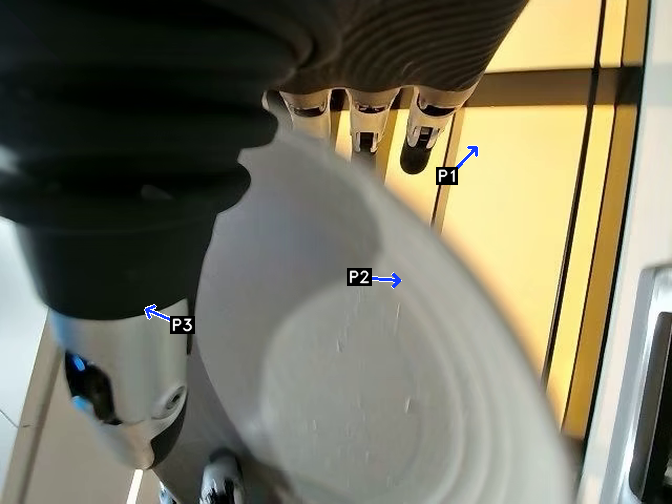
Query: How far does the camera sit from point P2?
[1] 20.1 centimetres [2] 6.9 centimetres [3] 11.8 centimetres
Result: [3] 11.8 centimetres
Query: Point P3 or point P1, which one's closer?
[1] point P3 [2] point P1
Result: [1] point P3
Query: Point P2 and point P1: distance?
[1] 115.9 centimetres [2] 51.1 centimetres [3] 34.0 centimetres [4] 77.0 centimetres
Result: [4] 77.0 centimetres
